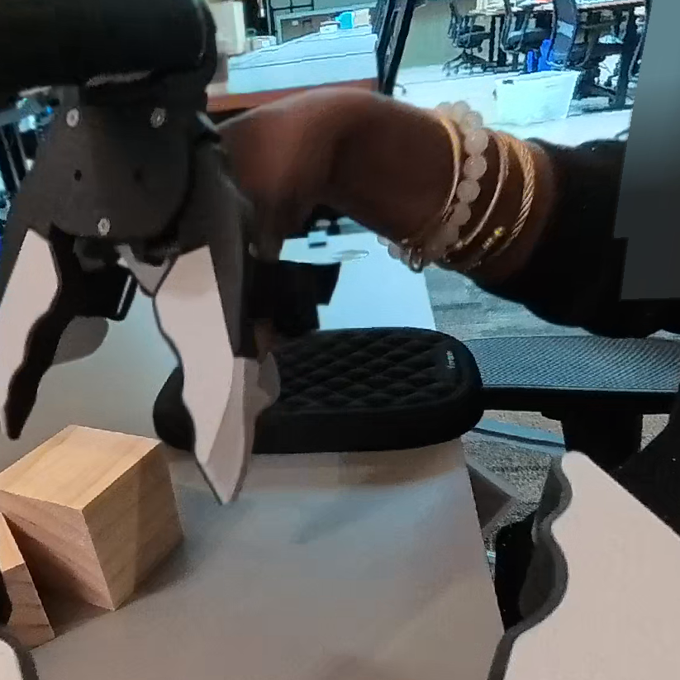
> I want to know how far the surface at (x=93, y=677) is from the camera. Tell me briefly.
In camera coordinates, the surface at (x=93, y=677) has a depth of 21 cm.
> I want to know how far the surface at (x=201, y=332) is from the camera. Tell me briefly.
In camera coordinates, the surface at (x=201, y=332) has a depth of 24 cm.
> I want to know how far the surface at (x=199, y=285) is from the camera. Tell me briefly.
In camera coordinates, the surface at (x=199, y=285) has a depth of 24 cm.
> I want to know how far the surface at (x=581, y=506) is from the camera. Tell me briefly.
In camera coordinates, the surface at (x=581, y=506) has a depth of 11 cm.
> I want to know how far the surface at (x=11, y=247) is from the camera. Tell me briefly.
In camera coordinates, the surface at (x=11, y=247) has a depth of 28 cm.
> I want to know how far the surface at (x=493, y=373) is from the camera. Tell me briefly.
In camera coordinates, the surface at (x=493, y=373) has a depth of 49 cm.
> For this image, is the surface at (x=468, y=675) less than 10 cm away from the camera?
no
